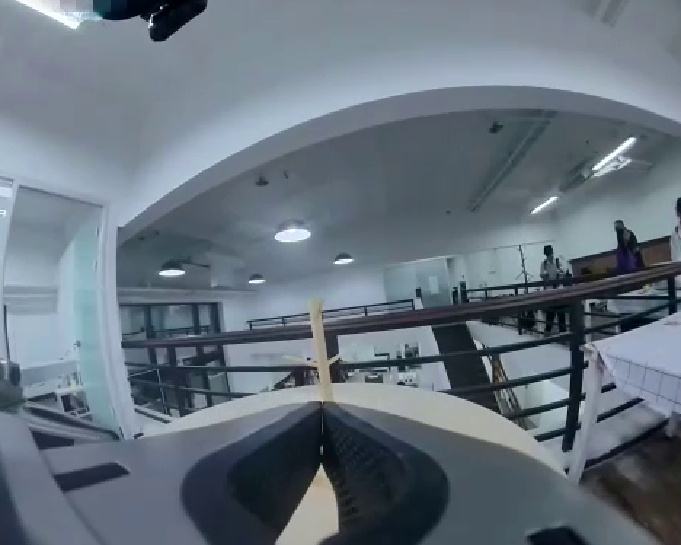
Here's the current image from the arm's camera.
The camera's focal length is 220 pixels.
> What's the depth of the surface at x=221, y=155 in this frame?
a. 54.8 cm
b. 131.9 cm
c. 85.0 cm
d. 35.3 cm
b
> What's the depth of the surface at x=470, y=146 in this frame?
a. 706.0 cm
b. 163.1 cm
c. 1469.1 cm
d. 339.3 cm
d
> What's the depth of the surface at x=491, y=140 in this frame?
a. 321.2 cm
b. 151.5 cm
a
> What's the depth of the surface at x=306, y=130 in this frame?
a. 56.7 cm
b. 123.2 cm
b
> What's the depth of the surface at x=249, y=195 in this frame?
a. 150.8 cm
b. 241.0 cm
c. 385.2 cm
c
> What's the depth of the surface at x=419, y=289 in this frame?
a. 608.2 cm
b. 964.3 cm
a
